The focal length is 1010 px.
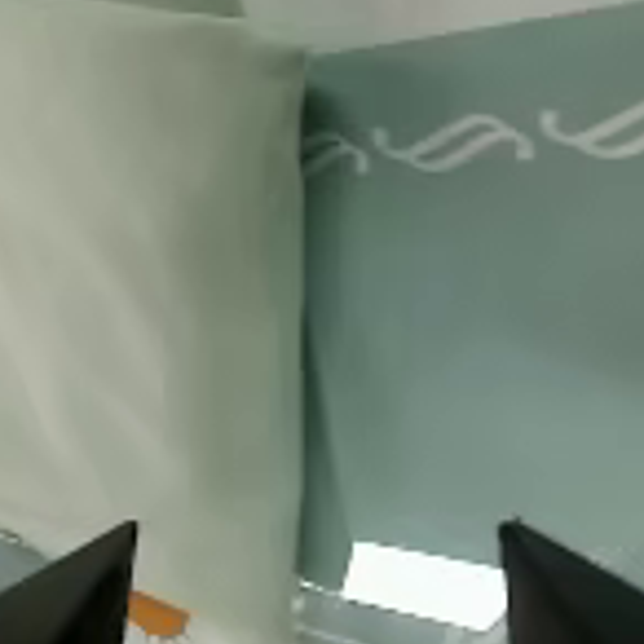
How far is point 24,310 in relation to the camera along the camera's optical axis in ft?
0.960

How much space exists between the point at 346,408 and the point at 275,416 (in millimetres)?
21

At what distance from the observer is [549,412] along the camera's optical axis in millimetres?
203

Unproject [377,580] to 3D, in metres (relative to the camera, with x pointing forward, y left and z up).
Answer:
(0.249, -0.014, -0.064)

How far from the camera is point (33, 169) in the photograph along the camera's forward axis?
0.883ft

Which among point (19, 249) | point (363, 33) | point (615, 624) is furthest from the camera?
point (19, 249)

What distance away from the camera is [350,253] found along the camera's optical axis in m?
0.221

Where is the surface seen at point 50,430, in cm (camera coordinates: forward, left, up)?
(30.5, 8.2, -3.3)

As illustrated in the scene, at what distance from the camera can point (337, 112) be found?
0.693ft

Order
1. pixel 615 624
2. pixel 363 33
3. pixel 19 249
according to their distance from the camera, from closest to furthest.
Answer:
pixel 615 624, pixel 363 33, pixel 19 249

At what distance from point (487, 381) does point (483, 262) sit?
0.026 meters

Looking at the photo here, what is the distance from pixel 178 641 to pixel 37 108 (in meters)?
0.165

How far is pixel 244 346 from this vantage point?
0.243 m

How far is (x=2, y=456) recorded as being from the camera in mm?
330

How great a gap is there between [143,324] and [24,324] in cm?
5.3

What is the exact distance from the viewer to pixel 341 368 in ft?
0.765

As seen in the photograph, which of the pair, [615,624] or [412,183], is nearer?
[615,624]

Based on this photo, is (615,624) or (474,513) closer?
(615,624)

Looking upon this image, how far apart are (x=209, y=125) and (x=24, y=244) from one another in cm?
8.4

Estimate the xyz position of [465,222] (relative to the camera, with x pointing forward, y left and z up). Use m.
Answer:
(0.201, -0.028, 0.020)

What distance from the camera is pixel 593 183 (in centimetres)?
18.2

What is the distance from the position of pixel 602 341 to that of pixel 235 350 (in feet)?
0.300

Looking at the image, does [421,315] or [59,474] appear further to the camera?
[59,474]
